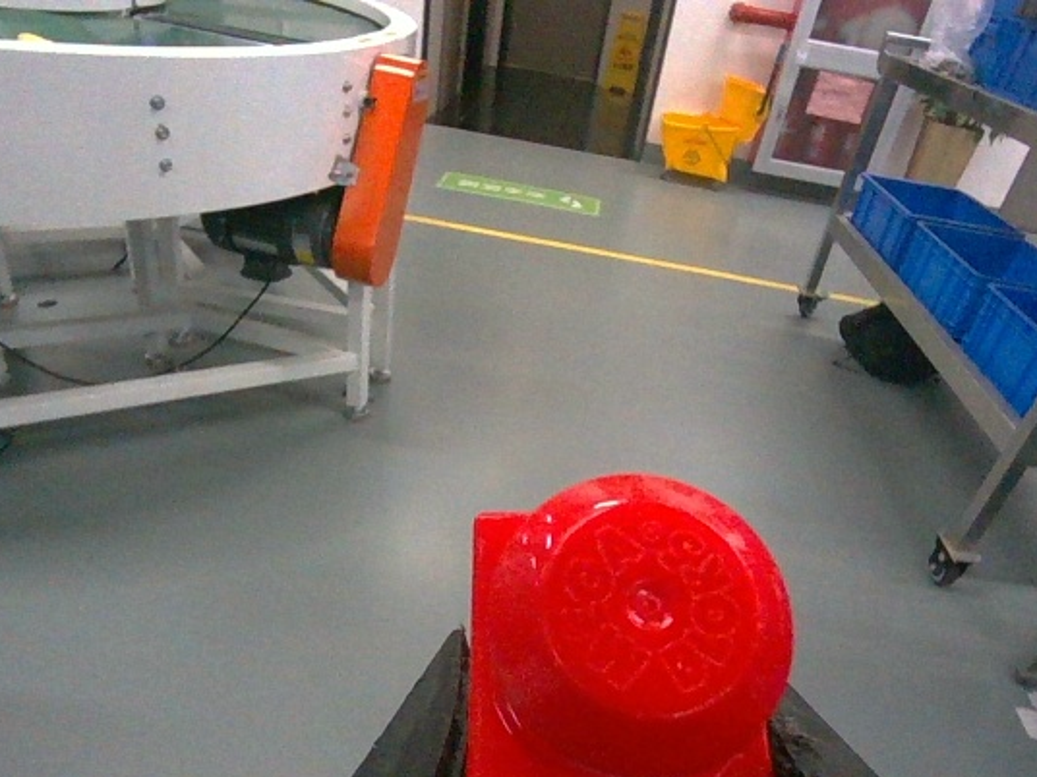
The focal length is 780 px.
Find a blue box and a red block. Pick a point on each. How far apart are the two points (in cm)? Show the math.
Blue box: pixel (888, 211), depth ~ 228.8 cm
Red block: pixel (631, 652), depth ~ 6.8 cm
Offset across the image ~ 135.0 cm
Depth offset = 228.8 - 6.8 = 222.0 cm
Straight-line distance = sqrt(offset across the image**2 + depth offset**2) = sqrt(135.0**2 + 222.0**2) = 259.8 cm
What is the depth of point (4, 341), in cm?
169.7
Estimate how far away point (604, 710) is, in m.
0.067
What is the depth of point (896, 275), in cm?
215.9
